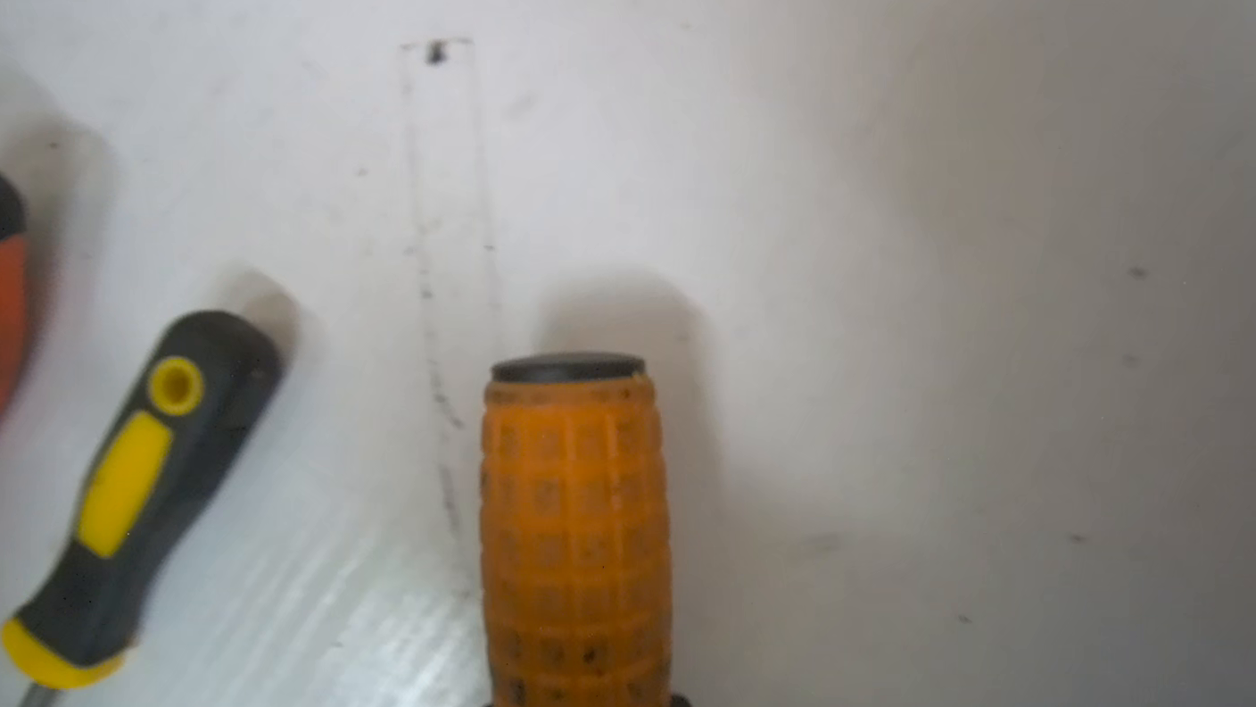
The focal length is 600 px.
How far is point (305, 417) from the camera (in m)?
0.101
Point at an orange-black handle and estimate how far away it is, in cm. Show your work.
Position in the image: (573, 463)
Edges: (485, 617), (670, 614)
Size in pixels = √((670 − 485)² + (617 − 614)²) = 185 px
True size ≈ 2.3 cm
Distance from the camera = focal length × true size ÷ size in pixels = 600 × 2.3 ÷ 185 = 7.5 cm
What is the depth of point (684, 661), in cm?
9.8
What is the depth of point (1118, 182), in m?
0.092
